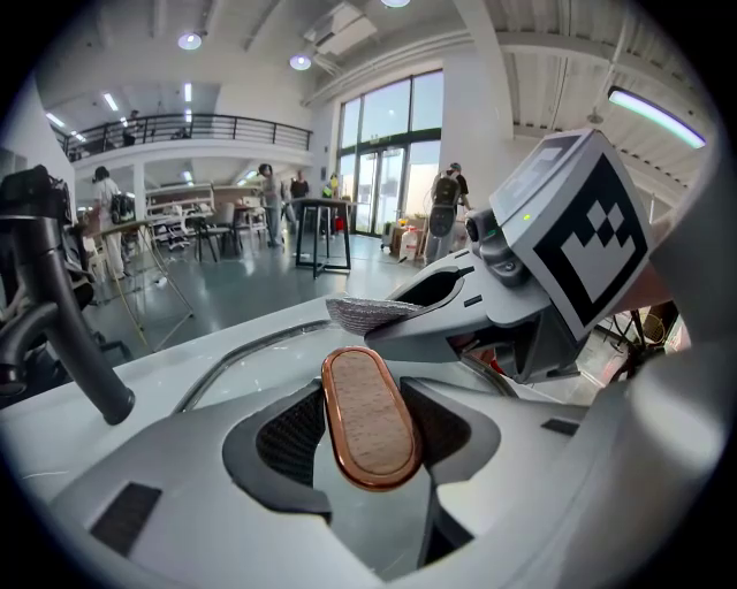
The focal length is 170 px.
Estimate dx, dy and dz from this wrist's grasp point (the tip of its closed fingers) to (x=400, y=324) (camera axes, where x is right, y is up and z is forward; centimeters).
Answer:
(1.8, 2.9, 1.2)

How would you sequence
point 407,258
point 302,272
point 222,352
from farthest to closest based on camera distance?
point 407,258
point 302,272
point 222,352

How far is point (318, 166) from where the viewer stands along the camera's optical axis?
4.898 meters

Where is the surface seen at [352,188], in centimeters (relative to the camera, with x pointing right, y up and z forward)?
(-30.6, 302.5, 463.3)

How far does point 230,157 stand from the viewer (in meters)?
3.328

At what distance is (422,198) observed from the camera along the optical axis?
11.368ft

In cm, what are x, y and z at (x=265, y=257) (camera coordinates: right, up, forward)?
(-138.6, 48.3, 224.4)

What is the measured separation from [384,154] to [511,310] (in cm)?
504.6

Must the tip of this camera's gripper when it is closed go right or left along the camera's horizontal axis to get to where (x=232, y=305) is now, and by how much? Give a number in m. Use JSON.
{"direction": "left", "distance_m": 0.975}

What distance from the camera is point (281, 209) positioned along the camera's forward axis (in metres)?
2.727

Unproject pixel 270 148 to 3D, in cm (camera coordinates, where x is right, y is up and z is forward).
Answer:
(-279.9, 428.0, 395.1)

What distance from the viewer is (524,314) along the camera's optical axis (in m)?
0.063

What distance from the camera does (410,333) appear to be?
10.8 cm

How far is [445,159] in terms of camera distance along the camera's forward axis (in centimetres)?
263.8

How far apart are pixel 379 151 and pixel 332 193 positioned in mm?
3401

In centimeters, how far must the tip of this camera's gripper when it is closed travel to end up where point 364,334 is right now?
4.4

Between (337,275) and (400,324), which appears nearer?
(400,324)

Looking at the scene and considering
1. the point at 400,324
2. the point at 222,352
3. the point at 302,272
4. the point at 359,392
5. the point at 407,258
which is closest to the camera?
the point at 359,392

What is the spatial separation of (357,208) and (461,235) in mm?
3188

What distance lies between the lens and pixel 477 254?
0.116 meters

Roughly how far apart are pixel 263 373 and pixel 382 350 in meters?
0.128

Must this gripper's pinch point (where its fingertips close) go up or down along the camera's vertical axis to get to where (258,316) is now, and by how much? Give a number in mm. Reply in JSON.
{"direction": "down", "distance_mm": 117}

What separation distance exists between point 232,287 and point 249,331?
156.2 centimetres

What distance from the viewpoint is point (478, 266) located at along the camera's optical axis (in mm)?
108

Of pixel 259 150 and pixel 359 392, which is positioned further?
pixel 259 150

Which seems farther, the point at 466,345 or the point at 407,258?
the point at 407,258

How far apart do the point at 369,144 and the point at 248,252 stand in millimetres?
4152
